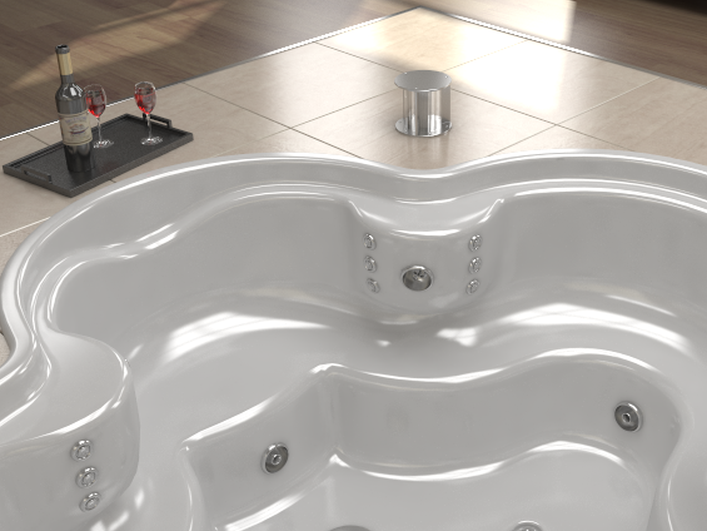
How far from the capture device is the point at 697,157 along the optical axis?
271 centimetres

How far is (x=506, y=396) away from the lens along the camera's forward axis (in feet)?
8.76

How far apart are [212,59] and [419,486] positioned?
1519mm

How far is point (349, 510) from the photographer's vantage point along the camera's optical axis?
2611 mm

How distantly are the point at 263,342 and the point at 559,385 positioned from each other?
0.74 meters

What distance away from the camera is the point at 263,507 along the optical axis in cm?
261

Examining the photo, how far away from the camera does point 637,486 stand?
2626 mm

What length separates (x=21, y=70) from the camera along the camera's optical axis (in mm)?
3407

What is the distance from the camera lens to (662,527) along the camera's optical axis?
7.19 feet

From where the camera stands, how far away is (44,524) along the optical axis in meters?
2.03

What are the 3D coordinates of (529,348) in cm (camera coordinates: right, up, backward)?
(43, -20, -271)

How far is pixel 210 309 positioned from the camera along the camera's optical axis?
2.83m

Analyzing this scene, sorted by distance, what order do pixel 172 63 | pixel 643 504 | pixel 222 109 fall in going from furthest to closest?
pixel 172 63 → pixel 222 109 → pixel 643 504

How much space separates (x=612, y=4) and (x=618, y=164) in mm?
1330

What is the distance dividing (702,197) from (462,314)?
2.13ft

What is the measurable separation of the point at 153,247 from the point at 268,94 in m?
0.69

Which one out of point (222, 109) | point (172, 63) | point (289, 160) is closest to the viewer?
point (289, 160)

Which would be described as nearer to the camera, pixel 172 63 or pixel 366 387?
pixel 366 387

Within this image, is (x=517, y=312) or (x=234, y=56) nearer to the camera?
(x=517, y=312)

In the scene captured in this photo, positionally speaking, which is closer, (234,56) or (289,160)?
(289,160)

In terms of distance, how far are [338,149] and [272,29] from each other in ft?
3.33

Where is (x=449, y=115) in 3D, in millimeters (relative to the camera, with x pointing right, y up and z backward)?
(257, 398, -2931)

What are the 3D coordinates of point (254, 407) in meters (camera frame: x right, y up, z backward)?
(-0.22, -0.32, -2.56)
